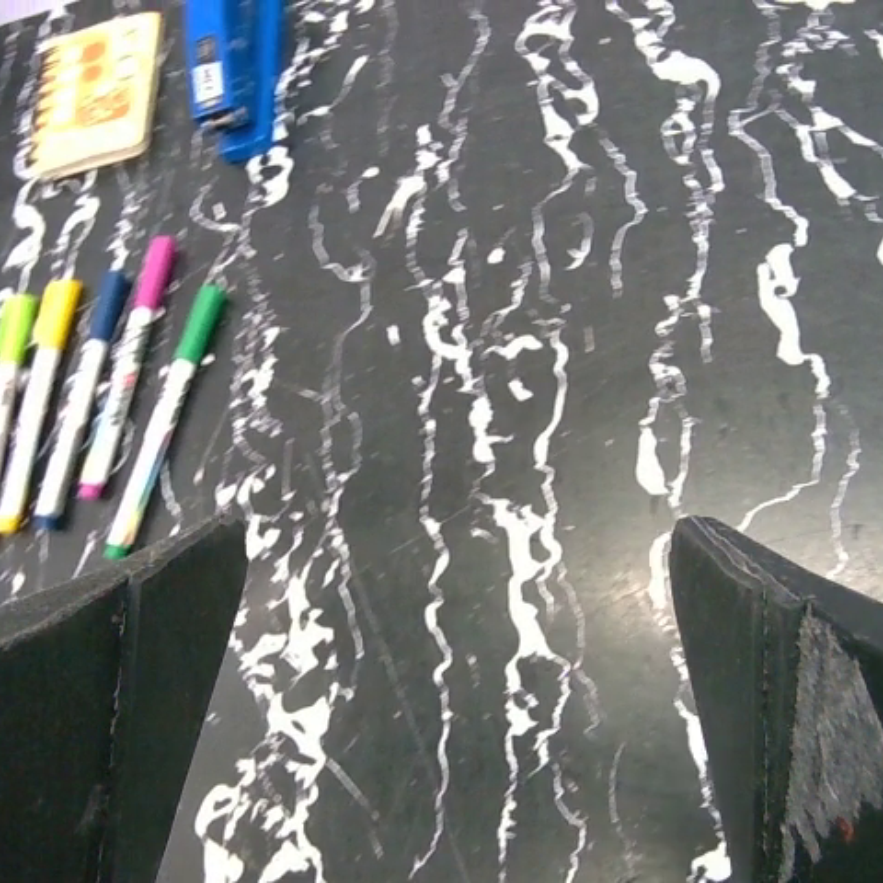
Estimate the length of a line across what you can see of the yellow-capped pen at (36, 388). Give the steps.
Actual size ≈ 14.0 cm
Endpoints: (1, 532), (64, 280)
Size in the image = √((64 - 1)² + (532 - 280)²) = 260 px
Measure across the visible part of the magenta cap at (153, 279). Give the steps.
Actual size ≈ 4.0 cm
Endpoints: (146, 307), (166, 236)
Size in the image = √((166 - 146)² + (307 - 236)²) = 74 px
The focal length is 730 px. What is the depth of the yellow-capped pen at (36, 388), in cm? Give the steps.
Distance = focal length × actual size / size in the image = 730 × 14.0 / 260 = 39.3 cm
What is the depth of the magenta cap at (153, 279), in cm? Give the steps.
Distance = focal length × actual size / size in the image = 730 × 4.0 / 74 = 39.5 cm
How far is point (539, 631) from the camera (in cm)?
27.7
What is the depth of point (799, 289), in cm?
28.5
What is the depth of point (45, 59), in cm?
47.9
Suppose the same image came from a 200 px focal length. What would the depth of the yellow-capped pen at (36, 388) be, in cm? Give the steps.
Distance = focal length × actual size / size in the image = 200 × 14.0 / 260 = 10.8 cm
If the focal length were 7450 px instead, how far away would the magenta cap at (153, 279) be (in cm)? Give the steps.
Distance = focal length × actual size / size in the image = 7450 × 4.0 / 74 = 402.7 cm
